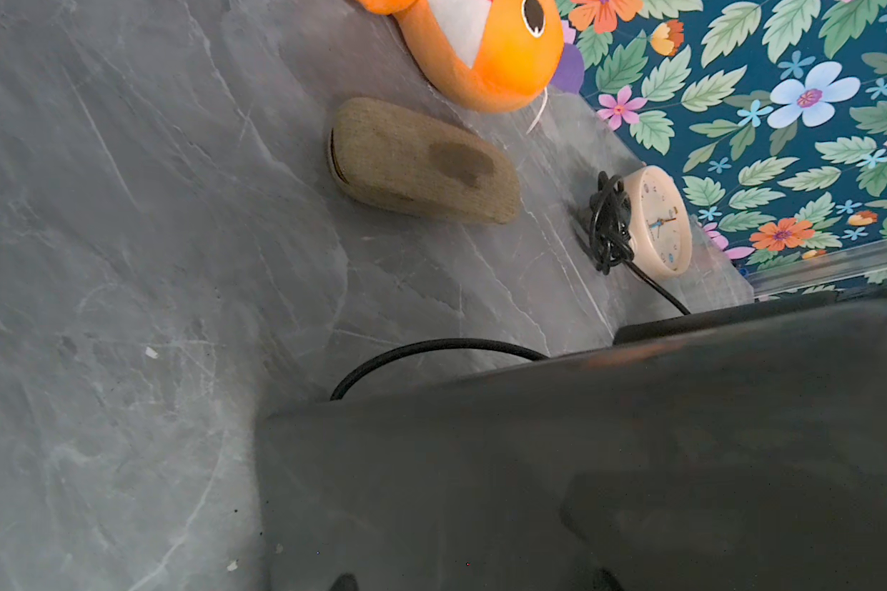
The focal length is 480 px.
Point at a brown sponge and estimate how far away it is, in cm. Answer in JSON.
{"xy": [408, 164], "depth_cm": 31.0}
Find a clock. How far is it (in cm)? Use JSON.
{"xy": [660, 229], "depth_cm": 56.3}
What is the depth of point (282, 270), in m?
0.28
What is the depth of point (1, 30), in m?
0.21
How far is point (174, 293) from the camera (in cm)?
23.9
